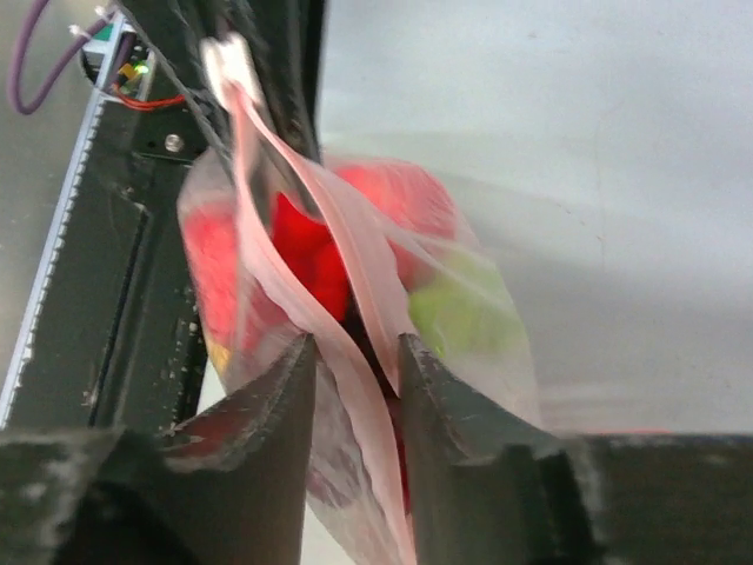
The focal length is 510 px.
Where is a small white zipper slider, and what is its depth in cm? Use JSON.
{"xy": [227, 61], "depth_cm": 11.5}
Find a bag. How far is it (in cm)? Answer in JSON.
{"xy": [265, 261], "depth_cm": 13.5}
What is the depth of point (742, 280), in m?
0.431
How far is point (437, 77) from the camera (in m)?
0.460
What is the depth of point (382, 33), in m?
0.468
